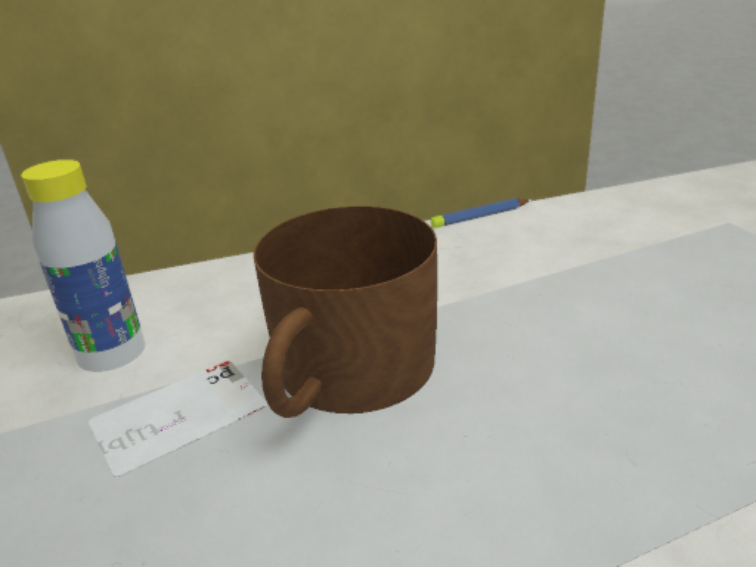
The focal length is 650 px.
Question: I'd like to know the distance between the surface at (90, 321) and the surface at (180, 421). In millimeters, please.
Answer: 86

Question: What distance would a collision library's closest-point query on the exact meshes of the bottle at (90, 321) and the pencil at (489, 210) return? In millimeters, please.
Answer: 246

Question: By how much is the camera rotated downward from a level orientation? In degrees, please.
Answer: 30

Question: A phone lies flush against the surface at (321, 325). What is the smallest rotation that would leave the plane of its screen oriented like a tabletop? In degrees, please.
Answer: 89

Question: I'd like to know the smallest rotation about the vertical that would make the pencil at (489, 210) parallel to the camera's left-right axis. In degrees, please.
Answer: 22

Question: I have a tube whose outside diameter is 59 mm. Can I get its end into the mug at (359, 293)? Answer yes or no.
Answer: yes

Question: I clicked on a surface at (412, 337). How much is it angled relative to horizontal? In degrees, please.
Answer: 88

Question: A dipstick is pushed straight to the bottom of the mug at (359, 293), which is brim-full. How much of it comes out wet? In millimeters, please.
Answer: 74

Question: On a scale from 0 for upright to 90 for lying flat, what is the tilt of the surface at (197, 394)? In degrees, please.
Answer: 90

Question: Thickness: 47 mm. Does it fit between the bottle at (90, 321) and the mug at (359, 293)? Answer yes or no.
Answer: yes

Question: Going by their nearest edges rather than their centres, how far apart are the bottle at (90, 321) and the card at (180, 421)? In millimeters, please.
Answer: 40

